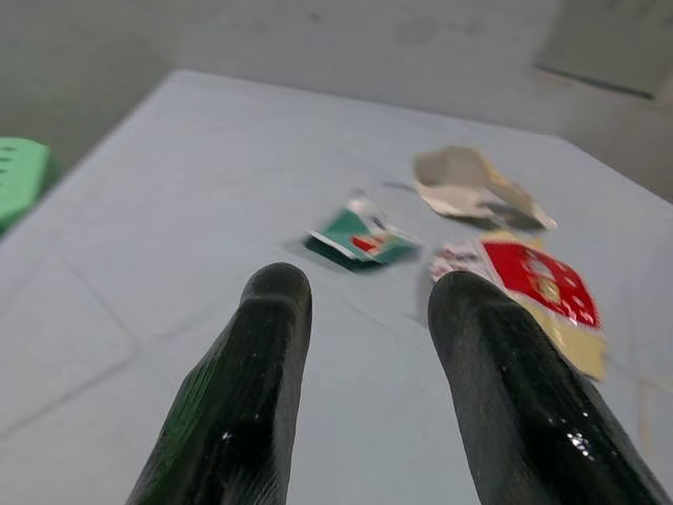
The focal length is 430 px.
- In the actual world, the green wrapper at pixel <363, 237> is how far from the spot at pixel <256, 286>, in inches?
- 8.6 in
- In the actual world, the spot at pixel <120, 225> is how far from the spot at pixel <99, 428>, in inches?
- 6.3 in
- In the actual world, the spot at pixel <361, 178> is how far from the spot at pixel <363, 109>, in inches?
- 17.0 in
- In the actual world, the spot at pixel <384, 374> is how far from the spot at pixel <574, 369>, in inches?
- 6.2 in
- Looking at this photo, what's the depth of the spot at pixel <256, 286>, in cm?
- 8.8 cm
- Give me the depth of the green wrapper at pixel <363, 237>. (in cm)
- 30.3 cm
